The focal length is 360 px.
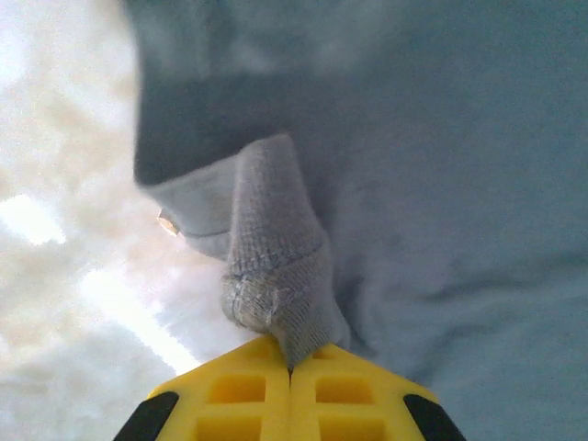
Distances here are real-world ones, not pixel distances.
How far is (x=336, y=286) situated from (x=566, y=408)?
0.199 meters

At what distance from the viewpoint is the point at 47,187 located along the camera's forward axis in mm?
141

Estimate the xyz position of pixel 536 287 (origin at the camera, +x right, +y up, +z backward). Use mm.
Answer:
(145, -37, -209)

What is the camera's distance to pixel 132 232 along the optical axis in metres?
0.153

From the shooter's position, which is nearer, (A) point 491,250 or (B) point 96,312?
(B) point 96,312

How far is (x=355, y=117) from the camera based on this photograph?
6.37 inches

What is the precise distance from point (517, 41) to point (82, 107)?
0.642 ft

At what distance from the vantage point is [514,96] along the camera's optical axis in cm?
17.7

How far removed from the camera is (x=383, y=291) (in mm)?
187

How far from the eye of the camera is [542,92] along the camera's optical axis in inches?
7.06

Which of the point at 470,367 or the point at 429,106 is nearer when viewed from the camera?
the point at 429,106

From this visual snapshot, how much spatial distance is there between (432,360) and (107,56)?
21.8 cm

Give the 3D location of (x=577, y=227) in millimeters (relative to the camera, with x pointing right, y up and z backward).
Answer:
(167, -2, -206)

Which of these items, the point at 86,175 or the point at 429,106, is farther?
the point at 429,106

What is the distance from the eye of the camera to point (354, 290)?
183 mm

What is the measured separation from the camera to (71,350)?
0.522ft

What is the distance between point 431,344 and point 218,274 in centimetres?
12.6

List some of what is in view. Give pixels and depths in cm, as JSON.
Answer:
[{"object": "t-shirt", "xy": [441, 184], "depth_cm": 17.9}]
